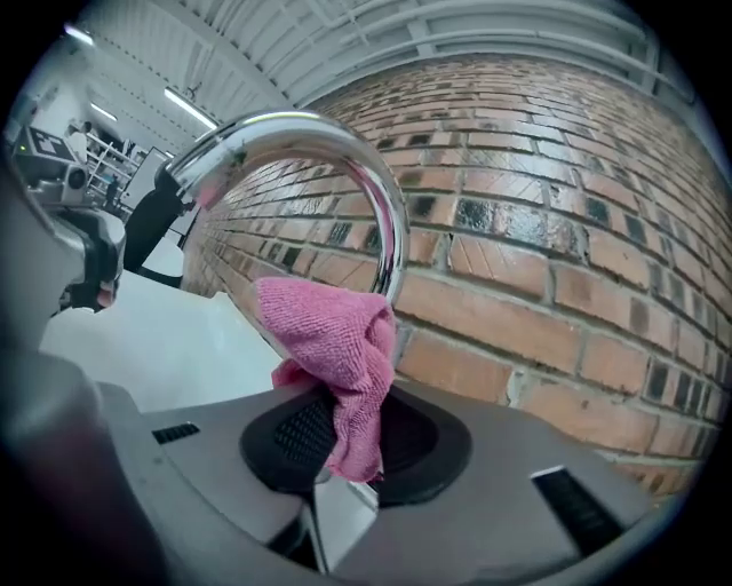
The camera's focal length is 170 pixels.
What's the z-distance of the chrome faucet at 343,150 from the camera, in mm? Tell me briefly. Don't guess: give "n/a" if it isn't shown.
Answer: Maybe 71 millimetres.
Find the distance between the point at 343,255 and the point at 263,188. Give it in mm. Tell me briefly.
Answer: Looks like 596 millimetres.
